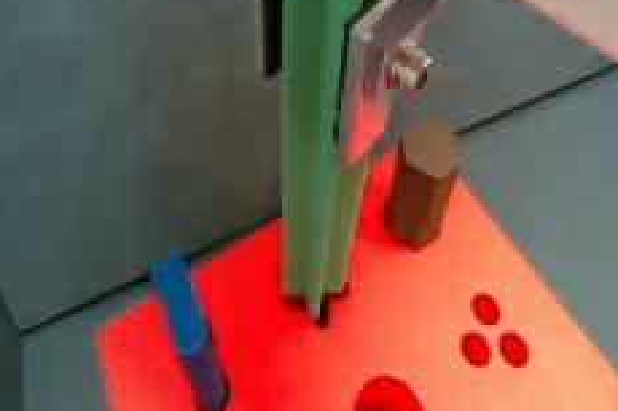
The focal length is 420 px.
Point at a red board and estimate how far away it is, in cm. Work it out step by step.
Location: (498, 401)
Edges: (100, 337), (587, 337)
Size in the image = 587 - 100 = 487 px
Physical size ~ 26.3 cm
Distance from the camera = focal length * physical size / size in the image = 420 * 26.3 / 487 = 22.7 cm
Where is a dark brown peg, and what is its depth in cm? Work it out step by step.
Location: (428, 165)
Edges: (395, 176), (449, 194)
Size in the image = sqrt((449 - 395)**2 + (194 - 176)**2) = 57 px
Physical size ~ 3.0 cm
Distance from the camera = focal length * physical size / size in the image = 420 * 3.0 / 57 = 22.1 cm
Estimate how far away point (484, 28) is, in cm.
36.2
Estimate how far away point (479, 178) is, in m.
0.345
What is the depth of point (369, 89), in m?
0.117
